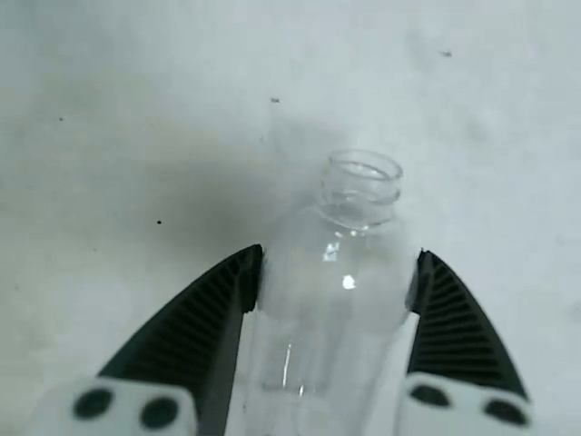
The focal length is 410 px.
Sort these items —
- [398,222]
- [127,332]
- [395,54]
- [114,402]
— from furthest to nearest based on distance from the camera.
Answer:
[127,332], [398,222], [395,54], [114,402]

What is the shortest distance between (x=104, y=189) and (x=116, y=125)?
21 mm

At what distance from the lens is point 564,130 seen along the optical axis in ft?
0.344

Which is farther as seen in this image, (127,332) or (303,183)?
(127,332)

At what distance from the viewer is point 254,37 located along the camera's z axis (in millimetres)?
99

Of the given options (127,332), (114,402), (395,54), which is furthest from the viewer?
(127,332)

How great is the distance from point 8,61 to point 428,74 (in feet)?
0.351

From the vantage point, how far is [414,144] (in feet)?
0.358

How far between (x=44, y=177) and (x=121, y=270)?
0.037 meters

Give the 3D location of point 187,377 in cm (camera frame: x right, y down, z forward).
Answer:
(-2.3, 3.3, 8.5)

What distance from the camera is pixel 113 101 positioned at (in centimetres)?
10.9

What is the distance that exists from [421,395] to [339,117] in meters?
0.068

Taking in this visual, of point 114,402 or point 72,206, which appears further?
point 72,206

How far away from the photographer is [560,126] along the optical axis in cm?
10.4

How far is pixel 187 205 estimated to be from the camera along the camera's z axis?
0.403 feet

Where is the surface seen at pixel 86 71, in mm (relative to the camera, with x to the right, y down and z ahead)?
(-55, -38, 105)

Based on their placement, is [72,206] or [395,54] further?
[72,206]

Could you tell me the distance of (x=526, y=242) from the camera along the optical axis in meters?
0.121

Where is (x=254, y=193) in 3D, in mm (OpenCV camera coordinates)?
(-13, -7, 120)

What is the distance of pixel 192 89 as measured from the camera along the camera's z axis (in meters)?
0.106

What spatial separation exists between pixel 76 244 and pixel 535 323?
0.497 feet

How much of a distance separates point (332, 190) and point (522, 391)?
0.065 metres

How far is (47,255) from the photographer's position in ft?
0.442
